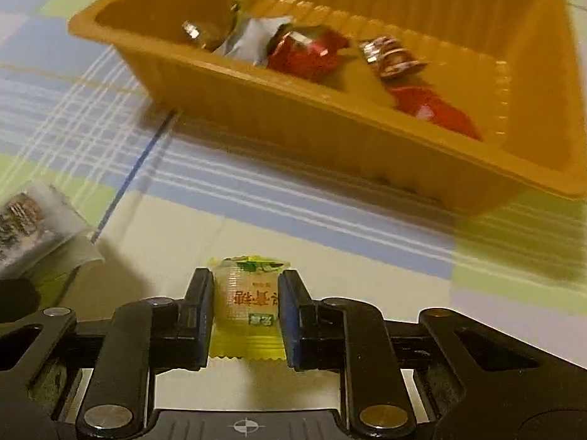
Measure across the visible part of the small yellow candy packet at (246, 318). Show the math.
Actual span ≈ 3.1 cm
Edge pixels: (245, 359), (249, 255)
Span in the image = sqrt((249 - 245)^2 + (359 - 255)^2) = 104 px
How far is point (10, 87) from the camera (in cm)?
30.4
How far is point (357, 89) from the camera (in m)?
0.286
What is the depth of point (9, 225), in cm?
16.5
